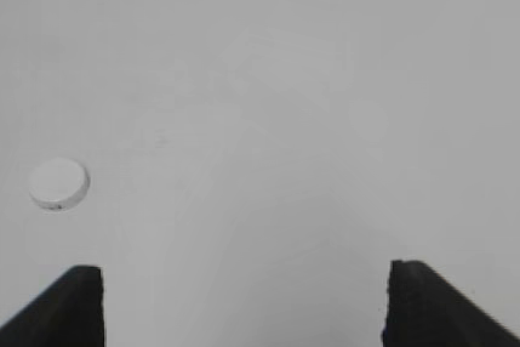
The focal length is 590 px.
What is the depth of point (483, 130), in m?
0.454
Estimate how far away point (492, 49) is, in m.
0.509
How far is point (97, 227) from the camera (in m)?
0.395
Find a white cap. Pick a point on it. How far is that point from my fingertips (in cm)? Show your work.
Where the fingertips would meet: pixel (249, 309), depth ~ 12.1 cm
White cap: pixel (60, 182), depth ~ 40.9 cm
Forward = object depth - fingertip depth = 40.9 - 12.1 = 28.8 cm
Right of the fingertips ~ -13.3 cm
Down from the fingertips ~ -2.7 cm
Straight-line distance = sqrt(forward**2 + right**2 + down**2) = sqrt(28.8**2 + (-13.3)**2 + (-2.7)**2) = 31.8 cm
